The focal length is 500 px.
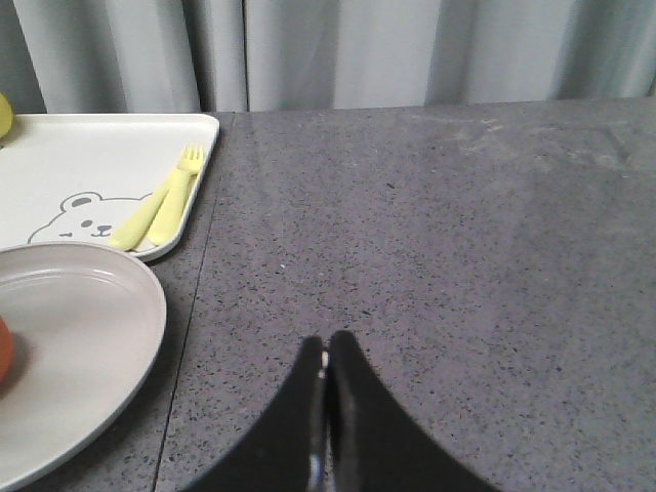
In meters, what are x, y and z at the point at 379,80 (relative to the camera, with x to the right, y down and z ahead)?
(0.071, -0.198, 0.654)

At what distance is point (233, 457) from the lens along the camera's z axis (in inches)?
2.71

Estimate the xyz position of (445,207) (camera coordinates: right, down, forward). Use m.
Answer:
(0.111, -0.024, 0.467)

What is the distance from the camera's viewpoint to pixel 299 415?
79 millimetres

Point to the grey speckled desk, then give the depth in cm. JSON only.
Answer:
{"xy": [461, 256], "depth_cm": 40.9}

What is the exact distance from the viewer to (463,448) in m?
0.28

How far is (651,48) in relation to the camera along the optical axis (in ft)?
2.11

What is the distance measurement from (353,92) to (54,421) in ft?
1.68

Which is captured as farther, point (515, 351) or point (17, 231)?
point (17, 231)

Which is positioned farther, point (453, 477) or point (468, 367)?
point (468, 367)

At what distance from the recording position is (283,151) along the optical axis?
559 millimetres

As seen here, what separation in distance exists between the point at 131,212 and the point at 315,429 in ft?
1.38

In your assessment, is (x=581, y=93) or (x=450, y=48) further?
(x=581, y=93)

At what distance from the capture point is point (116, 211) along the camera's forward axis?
456 mm

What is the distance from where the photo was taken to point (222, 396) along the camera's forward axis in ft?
1.00

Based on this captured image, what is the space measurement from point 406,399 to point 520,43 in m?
0.52

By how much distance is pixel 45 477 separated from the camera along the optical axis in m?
0.27

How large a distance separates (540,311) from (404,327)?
99 mm
